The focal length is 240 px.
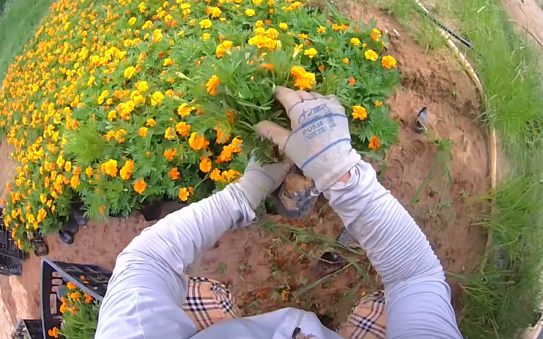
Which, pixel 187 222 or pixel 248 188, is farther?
pixel 248 188

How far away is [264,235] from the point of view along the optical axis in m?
0.711

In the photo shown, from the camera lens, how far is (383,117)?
1.559 feet

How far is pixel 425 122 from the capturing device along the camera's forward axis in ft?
2.408

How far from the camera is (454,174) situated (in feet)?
2.288

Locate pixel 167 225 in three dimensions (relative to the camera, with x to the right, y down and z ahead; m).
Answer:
(-0.151, 0.084, 0.317)

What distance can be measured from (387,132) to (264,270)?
51.0 cm

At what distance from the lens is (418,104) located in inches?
30.98

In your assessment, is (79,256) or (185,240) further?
(79,256)

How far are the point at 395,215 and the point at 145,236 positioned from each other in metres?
0.339

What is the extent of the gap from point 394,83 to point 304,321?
1.886 ft

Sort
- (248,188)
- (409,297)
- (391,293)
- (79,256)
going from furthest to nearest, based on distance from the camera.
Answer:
(79,256), (248,188), (391,293), (409,297)

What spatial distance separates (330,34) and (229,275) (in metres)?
0.800

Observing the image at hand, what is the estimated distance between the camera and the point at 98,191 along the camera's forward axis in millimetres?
515

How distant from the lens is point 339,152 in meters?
0.262

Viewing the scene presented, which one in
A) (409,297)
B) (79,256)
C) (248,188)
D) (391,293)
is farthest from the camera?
(79,256)

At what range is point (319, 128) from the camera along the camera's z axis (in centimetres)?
25.7

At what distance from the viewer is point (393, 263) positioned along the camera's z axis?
0.267 metres

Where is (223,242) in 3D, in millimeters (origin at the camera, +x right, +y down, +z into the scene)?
(-152, 233, 719)

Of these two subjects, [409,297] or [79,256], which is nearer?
[409,297]

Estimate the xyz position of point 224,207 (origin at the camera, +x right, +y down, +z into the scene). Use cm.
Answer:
(-7.0, 5.7, 35.1)

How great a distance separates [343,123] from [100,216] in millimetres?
986

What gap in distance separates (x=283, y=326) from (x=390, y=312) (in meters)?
0.147
